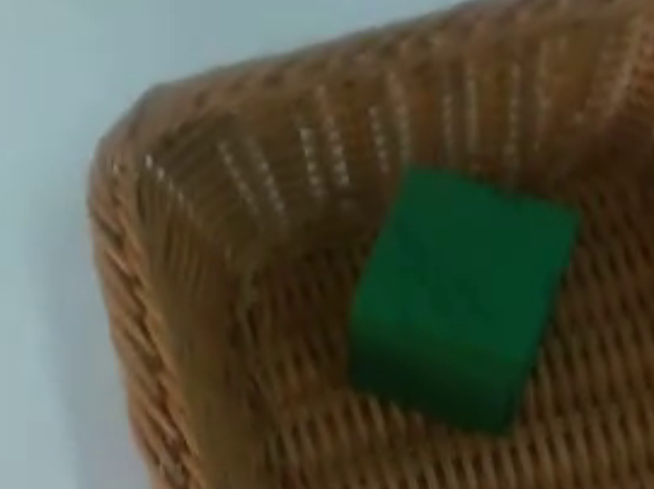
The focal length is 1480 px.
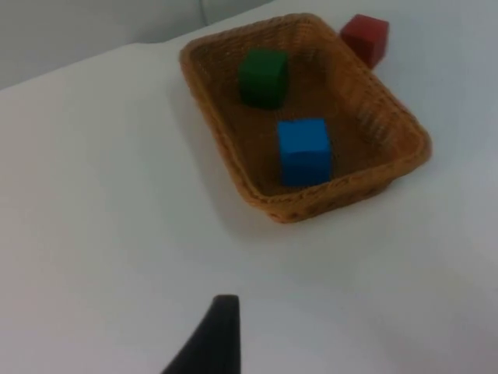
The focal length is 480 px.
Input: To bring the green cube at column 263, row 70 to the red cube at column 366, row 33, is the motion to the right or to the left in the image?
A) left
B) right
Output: B
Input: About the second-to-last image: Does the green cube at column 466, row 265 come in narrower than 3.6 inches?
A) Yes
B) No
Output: A
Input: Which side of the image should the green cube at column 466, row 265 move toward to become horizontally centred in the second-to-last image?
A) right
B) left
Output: B
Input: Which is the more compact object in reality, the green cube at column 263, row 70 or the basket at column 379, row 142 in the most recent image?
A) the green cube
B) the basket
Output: A
